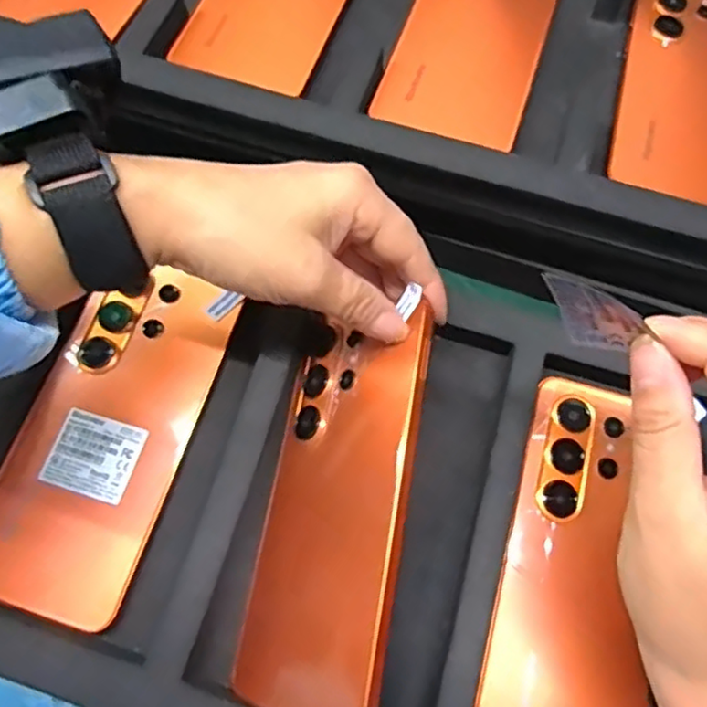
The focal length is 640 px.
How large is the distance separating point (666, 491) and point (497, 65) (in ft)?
0.815

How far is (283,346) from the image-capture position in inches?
12.32

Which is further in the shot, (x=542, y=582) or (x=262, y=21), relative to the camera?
(x=262, y=21)

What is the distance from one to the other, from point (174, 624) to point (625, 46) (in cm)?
37.5

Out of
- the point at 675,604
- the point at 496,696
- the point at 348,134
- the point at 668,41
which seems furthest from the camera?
the point at 668,41

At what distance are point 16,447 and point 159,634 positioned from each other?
0.363 ft

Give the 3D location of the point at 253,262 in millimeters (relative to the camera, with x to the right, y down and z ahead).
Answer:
(-36, -34, 234)

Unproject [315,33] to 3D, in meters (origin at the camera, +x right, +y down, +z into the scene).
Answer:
(-0.021, -0.179, 0.347)

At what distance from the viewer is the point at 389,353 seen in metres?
0.282

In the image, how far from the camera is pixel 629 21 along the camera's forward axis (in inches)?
13.86

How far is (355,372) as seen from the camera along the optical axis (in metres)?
0.291

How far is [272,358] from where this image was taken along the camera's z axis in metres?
0.308

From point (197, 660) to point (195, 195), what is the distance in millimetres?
194

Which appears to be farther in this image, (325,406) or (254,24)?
(254,24)

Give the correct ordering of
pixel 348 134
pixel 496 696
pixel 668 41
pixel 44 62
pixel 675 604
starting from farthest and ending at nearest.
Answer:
pixel 668 41
pixel 348 134
pixel 496 696
pixel 44 62
pixel 675 604

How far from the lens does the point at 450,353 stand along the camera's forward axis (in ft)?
1.089

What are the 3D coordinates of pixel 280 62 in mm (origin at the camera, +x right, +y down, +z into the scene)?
(-39, -158, 339)

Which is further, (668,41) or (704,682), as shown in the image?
(668,41)

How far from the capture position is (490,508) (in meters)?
0.293

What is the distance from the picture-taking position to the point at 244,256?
0.232m

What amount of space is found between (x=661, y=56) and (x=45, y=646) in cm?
41.4

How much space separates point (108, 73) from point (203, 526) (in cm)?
19.0

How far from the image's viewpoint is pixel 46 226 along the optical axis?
21.3 centimetres
